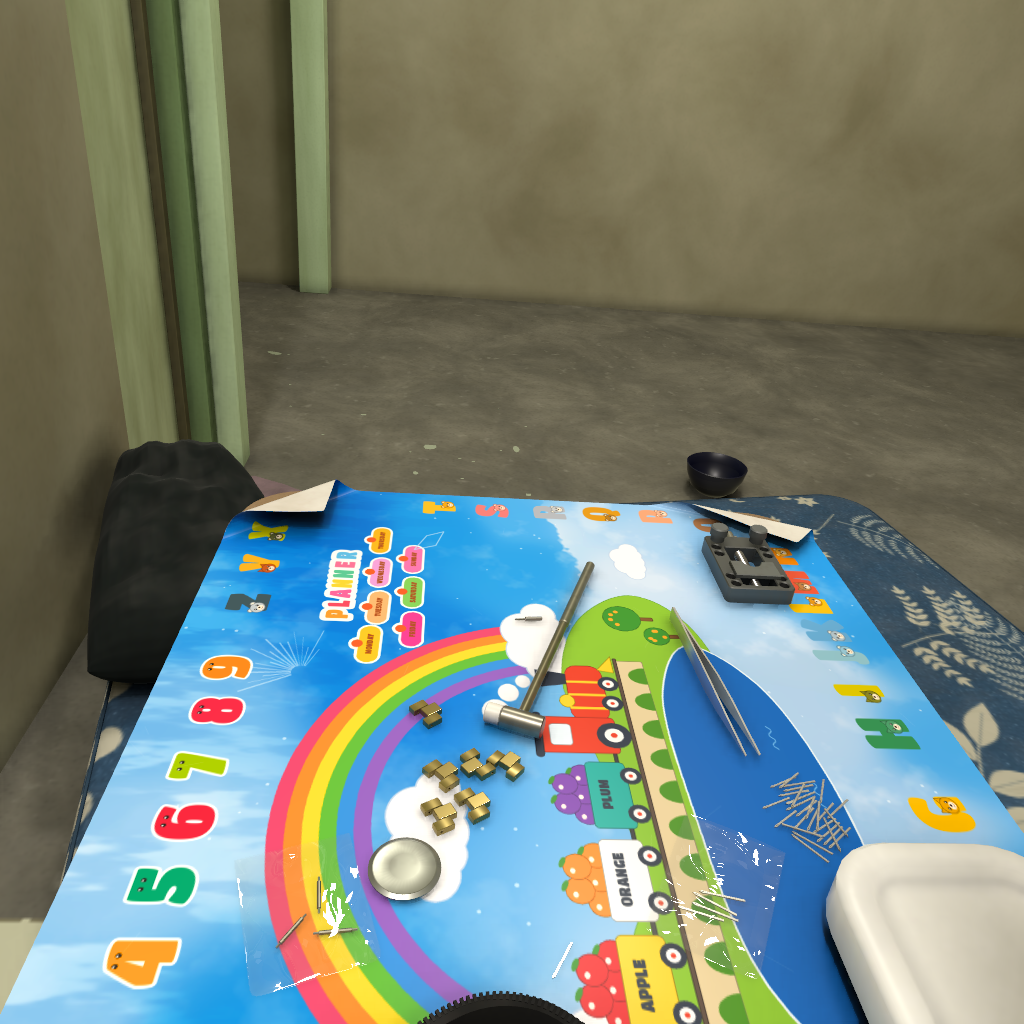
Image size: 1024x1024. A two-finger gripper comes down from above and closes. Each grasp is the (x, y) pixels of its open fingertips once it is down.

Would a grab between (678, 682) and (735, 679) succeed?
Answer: Yes

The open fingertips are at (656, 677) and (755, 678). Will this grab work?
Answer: Yes

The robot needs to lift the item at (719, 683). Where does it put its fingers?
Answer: [[679, 681], [732, 678]]

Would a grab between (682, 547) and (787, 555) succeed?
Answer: Yes

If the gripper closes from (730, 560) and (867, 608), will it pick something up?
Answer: No

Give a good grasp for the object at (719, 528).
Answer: [[696, 568], [793, 572]]

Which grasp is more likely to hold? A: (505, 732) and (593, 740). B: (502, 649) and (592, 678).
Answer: B

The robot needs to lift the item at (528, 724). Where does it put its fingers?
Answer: [[527, 638], [579, 659]]

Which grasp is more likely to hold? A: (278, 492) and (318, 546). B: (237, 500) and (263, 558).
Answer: A

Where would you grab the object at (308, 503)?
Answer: [[249, 506], [354, 516]]

